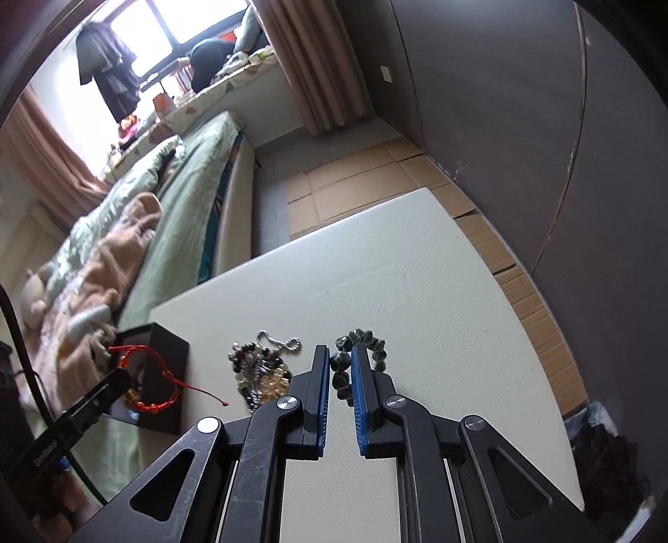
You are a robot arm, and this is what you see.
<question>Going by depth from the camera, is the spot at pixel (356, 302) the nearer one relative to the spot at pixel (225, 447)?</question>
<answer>no</answer>
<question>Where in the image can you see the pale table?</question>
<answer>(418, 272)</answer>
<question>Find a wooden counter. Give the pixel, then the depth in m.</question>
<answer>not in the image</answer>
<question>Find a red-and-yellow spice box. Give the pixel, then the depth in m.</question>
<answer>not in view</answer>
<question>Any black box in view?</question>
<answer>yes</answer>
